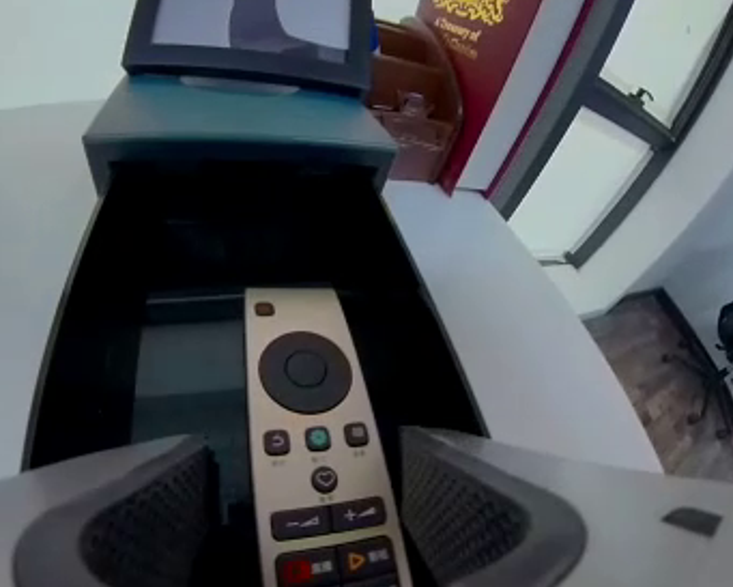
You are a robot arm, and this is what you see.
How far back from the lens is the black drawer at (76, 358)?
around 7.6 centimetres

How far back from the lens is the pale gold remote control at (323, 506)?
around 9.7 centimetres

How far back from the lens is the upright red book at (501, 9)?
around 18.8 centimetres

